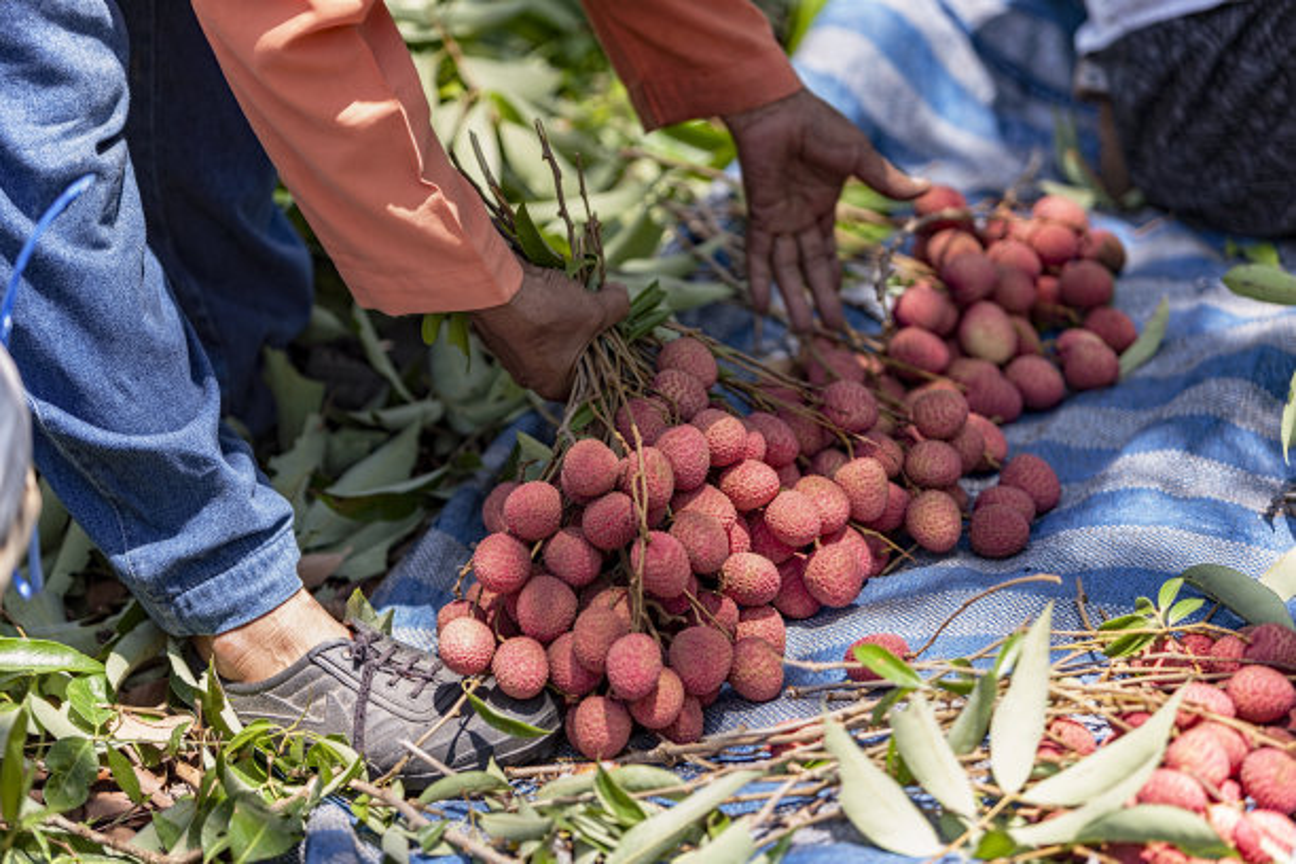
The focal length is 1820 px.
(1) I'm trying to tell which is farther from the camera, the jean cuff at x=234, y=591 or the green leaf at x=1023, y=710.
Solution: the jean cuff
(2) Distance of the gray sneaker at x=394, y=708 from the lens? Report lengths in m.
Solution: 1.376 m
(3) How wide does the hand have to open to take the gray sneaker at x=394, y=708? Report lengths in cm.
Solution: 9.8 cm
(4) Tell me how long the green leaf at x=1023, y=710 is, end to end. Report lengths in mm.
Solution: 126 mm
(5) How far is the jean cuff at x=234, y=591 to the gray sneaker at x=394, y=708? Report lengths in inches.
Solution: 6.0 in
